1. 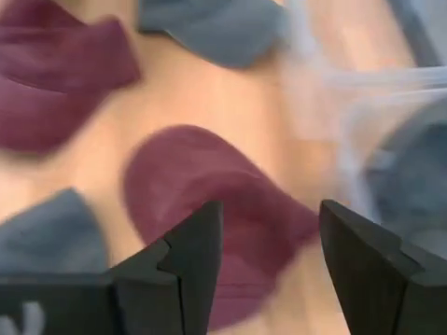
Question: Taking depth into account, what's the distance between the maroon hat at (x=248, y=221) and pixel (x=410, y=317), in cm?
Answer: Approx. 25.0 cm

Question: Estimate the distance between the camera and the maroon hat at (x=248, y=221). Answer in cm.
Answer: Approx. 30.5 cm

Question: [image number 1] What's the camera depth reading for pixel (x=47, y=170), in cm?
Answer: Approx. 36.3 cm

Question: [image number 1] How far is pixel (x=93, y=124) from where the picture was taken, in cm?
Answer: Approx. 38.7 cm

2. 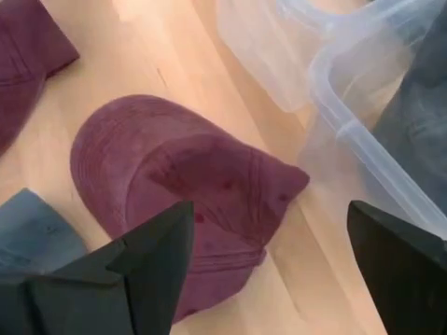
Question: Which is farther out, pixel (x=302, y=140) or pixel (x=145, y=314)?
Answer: Pixel (x=302, y=140)

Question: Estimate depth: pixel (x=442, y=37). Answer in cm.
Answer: Approx. 19.5 cm

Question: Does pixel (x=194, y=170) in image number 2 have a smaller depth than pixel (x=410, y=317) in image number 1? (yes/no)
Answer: No

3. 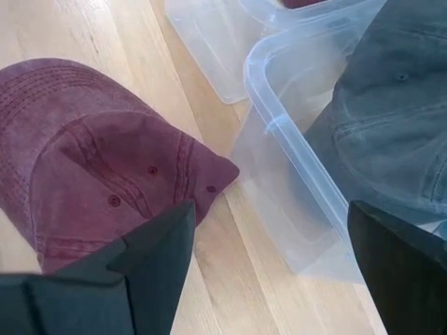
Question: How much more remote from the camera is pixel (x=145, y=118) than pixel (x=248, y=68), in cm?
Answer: Approx. 7.3 cm

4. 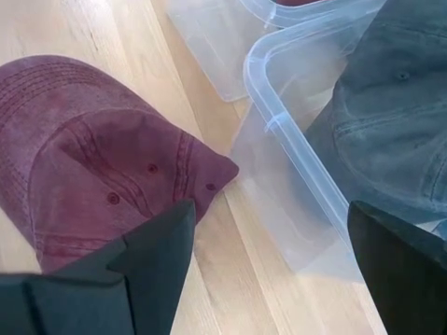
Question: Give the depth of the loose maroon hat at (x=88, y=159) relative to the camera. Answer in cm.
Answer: Approx. 22.9 cm

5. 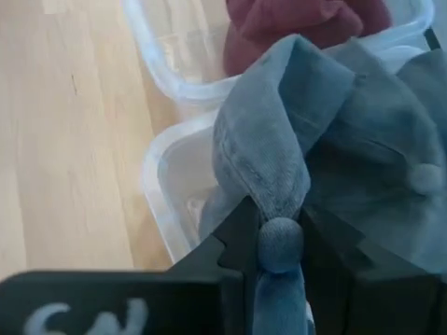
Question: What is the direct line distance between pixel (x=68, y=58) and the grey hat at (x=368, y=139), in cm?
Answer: Approx. 35.1 cm

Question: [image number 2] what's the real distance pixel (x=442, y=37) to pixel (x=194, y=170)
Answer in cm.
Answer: Approx. 21.0 cm

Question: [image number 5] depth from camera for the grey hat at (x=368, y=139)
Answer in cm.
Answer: Approx. 17.7 cm

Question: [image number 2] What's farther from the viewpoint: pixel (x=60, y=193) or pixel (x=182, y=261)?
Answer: Pixel (x=60, y=193)

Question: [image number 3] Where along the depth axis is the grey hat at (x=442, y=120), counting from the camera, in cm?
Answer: Approx. 18.3 cm

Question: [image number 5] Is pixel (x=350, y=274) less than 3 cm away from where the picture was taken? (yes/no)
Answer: No

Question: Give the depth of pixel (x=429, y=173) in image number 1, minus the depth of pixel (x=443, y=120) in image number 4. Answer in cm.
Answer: 4.1 cm

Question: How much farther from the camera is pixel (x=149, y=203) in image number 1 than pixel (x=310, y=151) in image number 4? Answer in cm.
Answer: 14.0 cm

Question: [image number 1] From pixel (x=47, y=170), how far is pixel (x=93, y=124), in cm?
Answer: Approx. 7.4 cm

